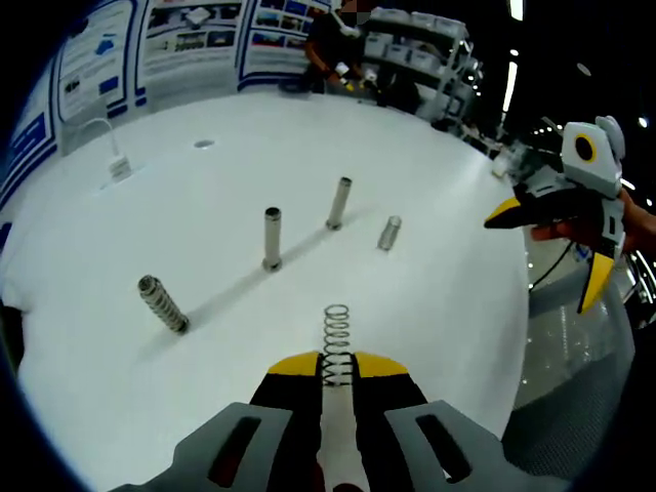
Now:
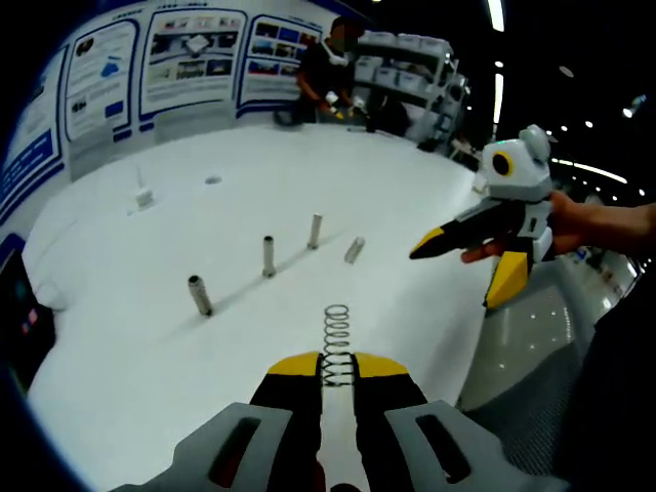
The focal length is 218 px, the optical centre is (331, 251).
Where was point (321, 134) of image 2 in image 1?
[330, 104]
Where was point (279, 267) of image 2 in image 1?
[287, 254]
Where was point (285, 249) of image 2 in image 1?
[295, 232]
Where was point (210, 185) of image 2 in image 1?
[201, 148]
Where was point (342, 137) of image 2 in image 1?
[353, 109]
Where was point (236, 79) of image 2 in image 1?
[239, 50]
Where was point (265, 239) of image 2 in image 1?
[268, 213]
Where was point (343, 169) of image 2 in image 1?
[360, 138]
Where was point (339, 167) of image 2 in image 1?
[355, 135]
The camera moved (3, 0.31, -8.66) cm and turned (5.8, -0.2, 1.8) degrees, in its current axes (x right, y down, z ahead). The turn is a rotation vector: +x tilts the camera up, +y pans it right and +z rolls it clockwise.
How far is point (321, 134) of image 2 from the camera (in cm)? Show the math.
In image 1: (330, 104)
Lens distortion: too large to triangulate
Depth ≈ 97.9 cm
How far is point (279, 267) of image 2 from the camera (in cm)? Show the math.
In image 1: (287, 254)
Lens distortion: small
With the camera's turn undone = (287, 254) rotated by (-5.8, 0.2, -1.8) degrees = (288, 278)
Parallax in y = 278 - 267 = 11 px
Pixels from centre = 278 - 251 = 27 px
Depth = (focal length · move down - pixels from centre · move ahead) / parallax = (218 · 0.31 - 27 · (-8.66)) / 11 = (67.58 - (-233.82)) / 11 = 301.4 / 11 = 27.4 cm
